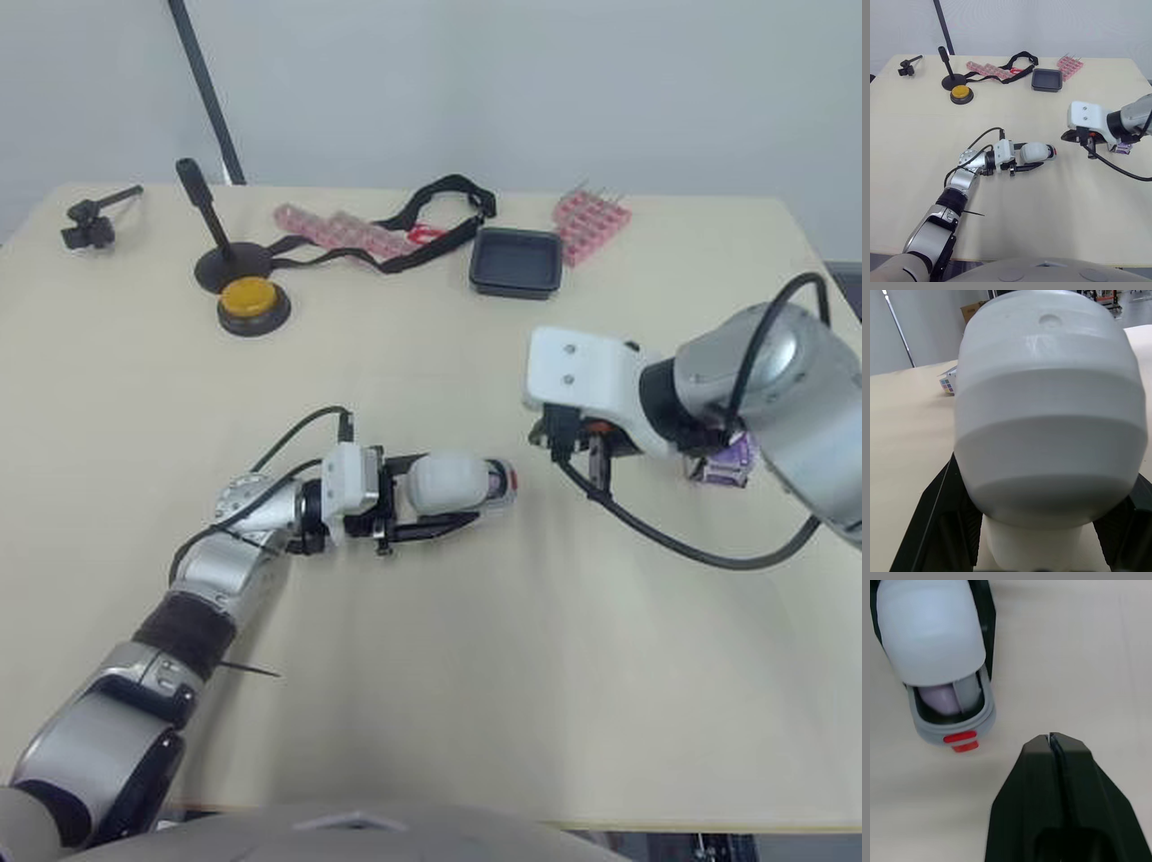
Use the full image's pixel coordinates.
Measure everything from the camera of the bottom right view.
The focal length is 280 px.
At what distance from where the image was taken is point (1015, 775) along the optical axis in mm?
72

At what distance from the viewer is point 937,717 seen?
155 millimetres

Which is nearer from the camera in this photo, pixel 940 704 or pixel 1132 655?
pixel 940 704

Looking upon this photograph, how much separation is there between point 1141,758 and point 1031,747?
208 millimetres

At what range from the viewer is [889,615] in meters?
0.129

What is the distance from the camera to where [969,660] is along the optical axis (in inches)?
5.55

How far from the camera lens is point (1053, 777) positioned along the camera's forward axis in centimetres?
6.8

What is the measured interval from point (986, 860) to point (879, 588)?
5.11 inches

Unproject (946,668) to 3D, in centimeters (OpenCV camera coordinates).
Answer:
(-3.0, -2.5, 13.6)

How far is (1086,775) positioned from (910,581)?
118 millimetres

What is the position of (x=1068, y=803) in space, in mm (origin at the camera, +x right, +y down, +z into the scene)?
(13, 18, 61)

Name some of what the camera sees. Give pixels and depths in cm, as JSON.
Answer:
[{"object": "lid", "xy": [927, 617], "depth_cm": 12.7}]

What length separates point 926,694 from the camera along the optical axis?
0.150 metres

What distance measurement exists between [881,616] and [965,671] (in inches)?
1.75

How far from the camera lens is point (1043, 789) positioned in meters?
0.064

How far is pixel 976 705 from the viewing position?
158 millimetres
